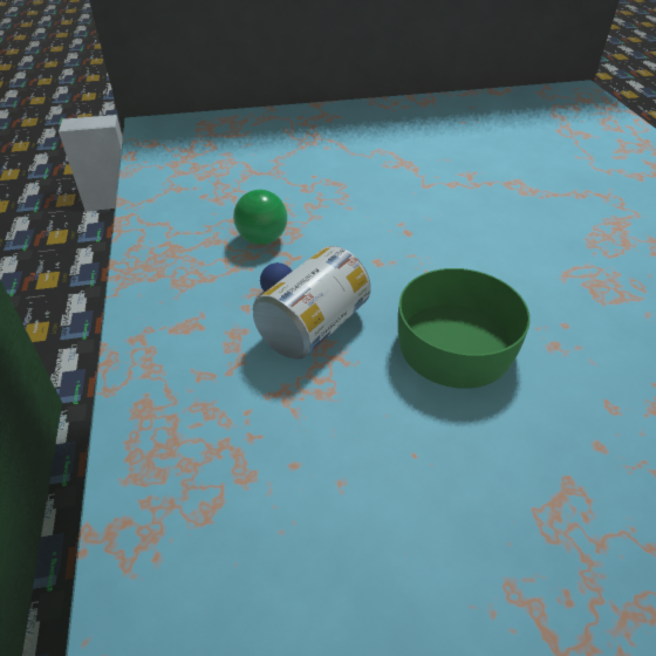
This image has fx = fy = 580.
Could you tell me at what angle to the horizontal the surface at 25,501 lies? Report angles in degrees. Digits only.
90
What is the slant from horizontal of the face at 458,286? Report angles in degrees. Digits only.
86
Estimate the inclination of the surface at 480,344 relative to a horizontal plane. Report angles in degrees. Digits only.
0
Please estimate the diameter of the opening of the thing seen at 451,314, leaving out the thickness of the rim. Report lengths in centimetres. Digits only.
12.3
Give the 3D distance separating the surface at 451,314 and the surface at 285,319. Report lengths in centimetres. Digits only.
19.4
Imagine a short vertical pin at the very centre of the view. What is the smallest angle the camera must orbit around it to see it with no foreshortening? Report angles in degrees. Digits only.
44
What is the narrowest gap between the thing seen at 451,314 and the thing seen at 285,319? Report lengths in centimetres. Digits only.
3.5
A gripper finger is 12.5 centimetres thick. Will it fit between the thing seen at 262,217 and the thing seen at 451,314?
yes
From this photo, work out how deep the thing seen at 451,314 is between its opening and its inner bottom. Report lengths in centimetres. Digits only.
4.7
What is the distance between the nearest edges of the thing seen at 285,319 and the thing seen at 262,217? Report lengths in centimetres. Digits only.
8.5
